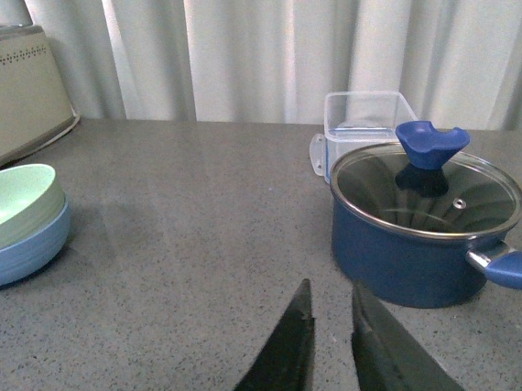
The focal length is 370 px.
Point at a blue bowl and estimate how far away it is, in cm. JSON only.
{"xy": [29, 255], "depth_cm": 33.3}
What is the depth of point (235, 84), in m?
0.71
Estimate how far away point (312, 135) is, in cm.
69.1
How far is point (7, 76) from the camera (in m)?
0.57
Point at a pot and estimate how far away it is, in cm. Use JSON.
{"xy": [409, 250], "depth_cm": 29.2}
